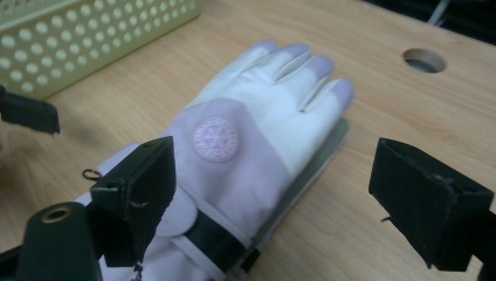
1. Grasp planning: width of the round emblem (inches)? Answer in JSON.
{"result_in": 1.2}
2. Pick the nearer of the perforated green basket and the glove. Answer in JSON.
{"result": "glove"}
